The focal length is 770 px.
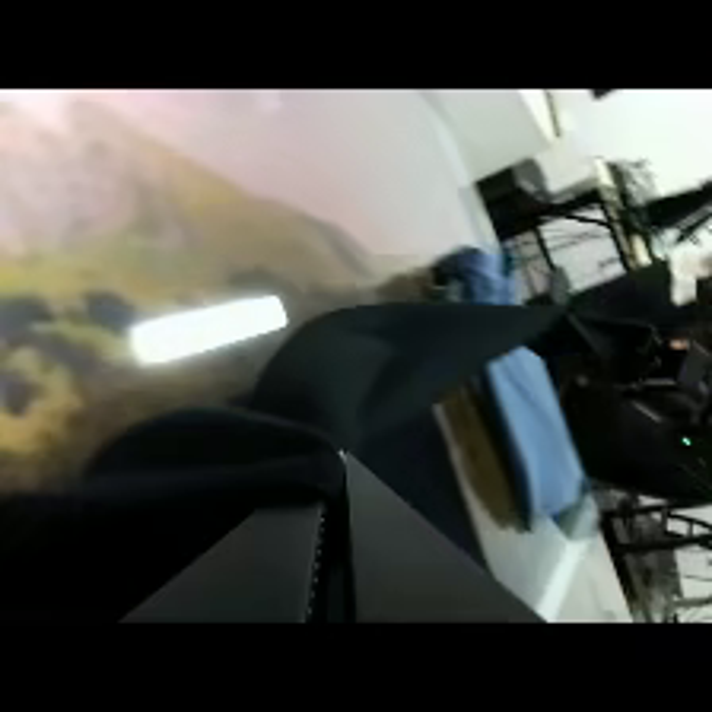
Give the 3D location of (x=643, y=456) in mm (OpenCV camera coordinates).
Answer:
(704, 199, 1726)

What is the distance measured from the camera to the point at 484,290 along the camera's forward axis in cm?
90.7

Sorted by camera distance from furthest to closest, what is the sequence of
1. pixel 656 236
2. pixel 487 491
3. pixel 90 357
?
1. pixel 656 236
2. pixel 487 491
3. pixel 90 357

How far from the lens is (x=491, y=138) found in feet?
8.375

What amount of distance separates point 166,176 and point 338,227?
253mm

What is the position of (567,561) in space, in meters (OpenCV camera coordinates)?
(0.327, 0.268, 1.060)

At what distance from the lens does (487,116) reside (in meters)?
2.498

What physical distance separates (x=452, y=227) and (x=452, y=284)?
0.887 ft

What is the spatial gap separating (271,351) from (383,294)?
248mm

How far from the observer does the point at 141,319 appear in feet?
1.691

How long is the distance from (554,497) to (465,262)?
1.014ft

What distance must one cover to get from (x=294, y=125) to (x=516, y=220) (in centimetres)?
219.8

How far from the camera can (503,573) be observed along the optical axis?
876mm

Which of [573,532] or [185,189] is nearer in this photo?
[185,189]

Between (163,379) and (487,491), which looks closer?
(163,379)

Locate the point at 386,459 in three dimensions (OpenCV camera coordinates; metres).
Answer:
(0.051, 0.087, 0.725)

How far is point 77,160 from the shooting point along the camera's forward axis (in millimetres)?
521

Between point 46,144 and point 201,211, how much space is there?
0.144 m

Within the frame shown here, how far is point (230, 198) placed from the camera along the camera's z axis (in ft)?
2.161

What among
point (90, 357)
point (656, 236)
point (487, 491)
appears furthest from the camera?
point (656, 236)

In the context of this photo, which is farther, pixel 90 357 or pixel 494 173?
pixel 494 173

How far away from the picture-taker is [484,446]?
910 millimetres

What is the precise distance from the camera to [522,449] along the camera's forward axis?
0.898 meters
